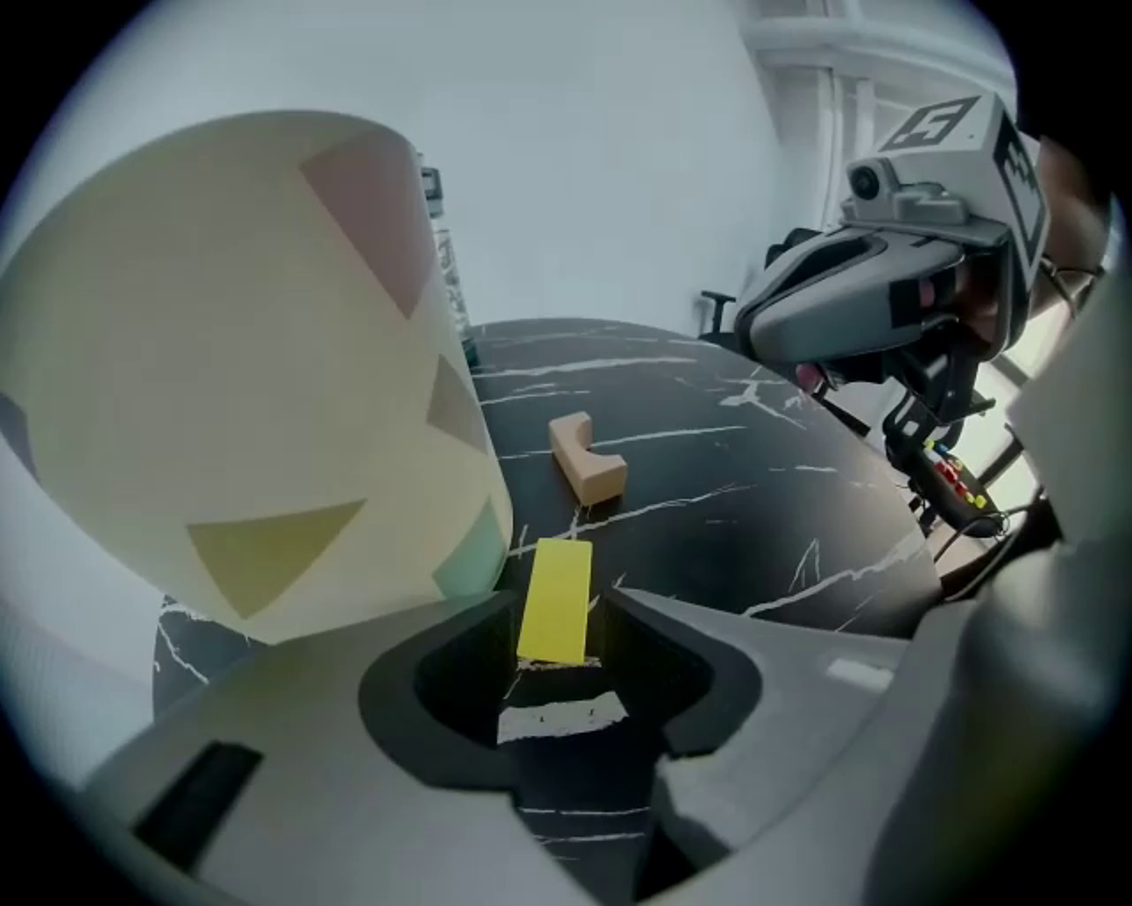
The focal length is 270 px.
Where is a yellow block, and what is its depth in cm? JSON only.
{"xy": [554, 598], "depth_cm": 10.2}
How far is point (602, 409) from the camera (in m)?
0.249
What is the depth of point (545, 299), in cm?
65.4
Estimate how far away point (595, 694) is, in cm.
9.6
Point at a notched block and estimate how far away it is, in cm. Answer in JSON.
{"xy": [588, 459], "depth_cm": 16.3}
